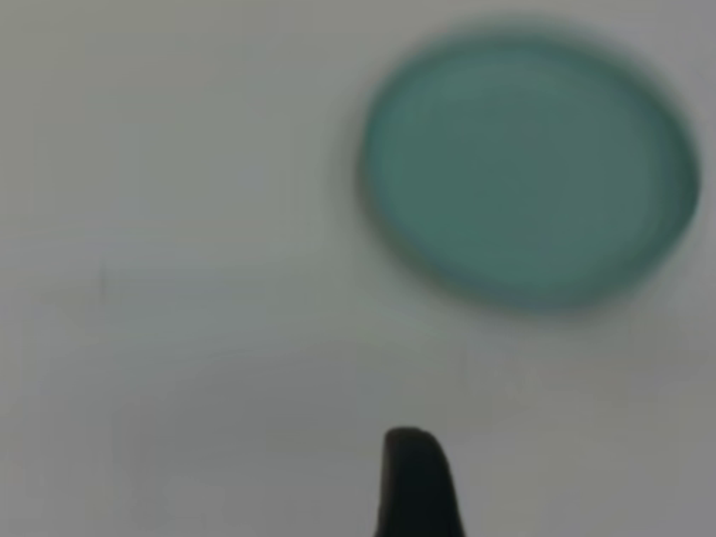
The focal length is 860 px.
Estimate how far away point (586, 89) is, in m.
0.560
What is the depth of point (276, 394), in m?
0.464
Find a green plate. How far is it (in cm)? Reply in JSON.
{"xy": [529, 162], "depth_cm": 53.4}
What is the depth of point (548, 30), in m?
0.586
